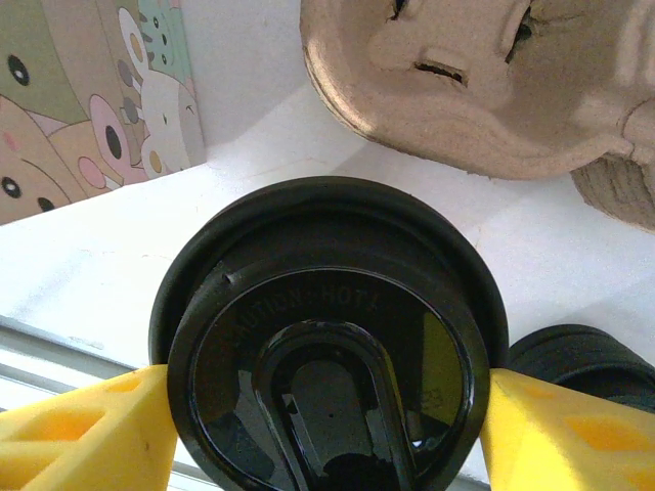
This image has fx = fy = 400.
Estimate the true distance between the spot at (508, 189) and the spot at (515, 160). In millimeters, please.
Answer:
Approximately 93 millimeters.
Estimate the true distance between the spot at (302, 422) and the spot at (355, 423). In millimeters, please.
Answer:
Approximately 11 millimeters.
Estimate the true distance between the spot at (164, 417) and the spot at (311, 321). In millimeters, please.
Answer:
Approximately 37 millimeters.
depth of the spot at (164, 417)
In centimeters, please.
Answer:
The spot at (164, 417) sits about 8.3 centimeters away.
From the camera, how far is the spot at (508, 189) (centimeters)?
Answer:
It's about 20.4 centimeters away.
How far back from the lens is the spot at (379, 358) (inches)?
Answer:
The spot at (379, 358) sits about 3.2 inches away.
